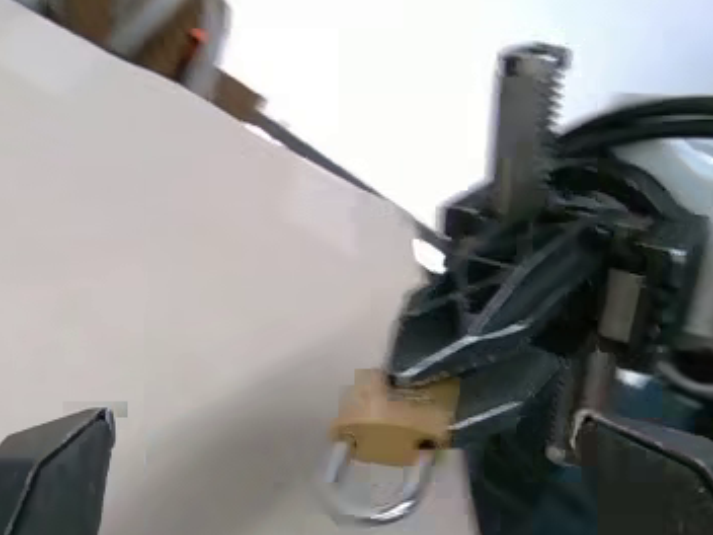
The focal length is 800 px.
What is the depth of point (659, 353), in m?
0.204
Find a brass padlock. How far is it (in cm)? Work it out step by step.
Pixel: (391, 426)
Opposite edges: (331, 437), (435, 455)
Size in pixels = √((435 − 331)² + (455 − 437)²) = 106 px
True size ≈ 2.2 cm
Depth = focal length × true size ÷ size in pixels = 800 × 2.2 ÷ 106 = 16.6 cm
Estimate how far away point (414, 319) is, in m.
0.176
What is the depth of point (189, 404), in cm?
38.3
